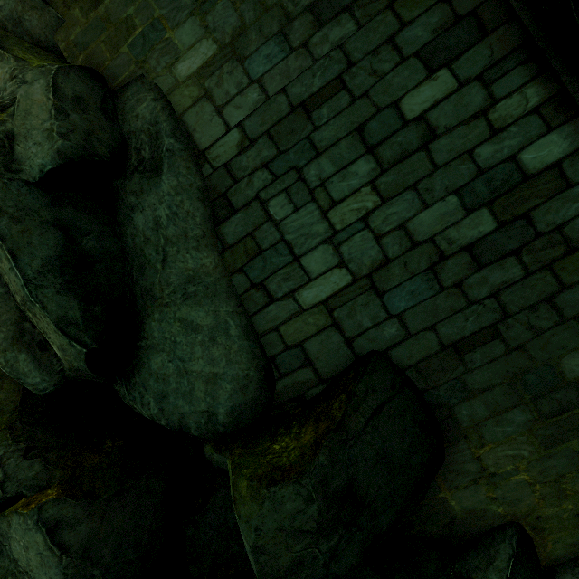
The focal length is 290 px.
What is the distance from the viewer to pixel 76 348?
4.76 m

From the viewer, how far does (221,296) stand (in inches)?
215

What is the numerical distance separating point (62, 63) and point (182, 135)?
2.76 meters

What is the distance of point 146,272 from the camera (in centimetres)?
543

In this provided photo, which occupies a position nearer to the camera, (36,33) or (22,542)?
(22,542)

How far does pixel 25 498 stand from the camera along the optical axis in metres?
5.53

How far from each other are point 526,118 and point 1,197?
27.4ft

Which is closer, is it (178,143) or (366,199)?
(366,199)

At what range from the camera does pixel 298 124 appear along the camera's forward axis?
5066mm

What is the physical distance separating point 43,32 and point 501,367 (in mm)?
10675

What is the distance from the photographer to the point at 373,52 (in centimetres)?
476

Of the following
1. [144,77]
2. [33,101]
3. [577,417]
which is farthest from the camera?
[144,77]

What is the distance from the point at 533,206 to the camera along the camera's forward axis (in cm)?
449

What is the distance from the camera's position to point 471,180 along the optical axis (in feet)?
15.2

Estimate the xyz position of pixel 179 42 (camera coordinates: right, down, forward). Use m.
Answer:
(-2.04, -4.57, 5.36)

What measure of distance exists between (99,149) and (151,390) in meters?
4.47

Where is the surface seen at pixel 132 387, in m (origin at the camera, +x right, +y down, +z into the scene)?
(-2.94, 1.84, 5.43)

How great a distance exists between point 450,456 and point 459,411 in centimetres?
83

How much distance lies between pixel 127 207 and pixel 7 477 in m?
5.70

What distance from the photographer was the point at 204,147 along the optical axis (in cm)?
542

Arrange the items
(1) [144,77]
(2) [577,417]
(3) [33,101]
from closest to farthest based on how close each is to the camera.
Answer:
1. (2) [577,417]
2. (3) [33,101]
3. (1) [144,77]

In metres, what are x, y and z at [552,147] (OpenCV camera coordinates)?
(3.99, -2.15, 4.39)

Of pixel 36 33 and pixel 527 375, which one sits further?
pixel 36 33
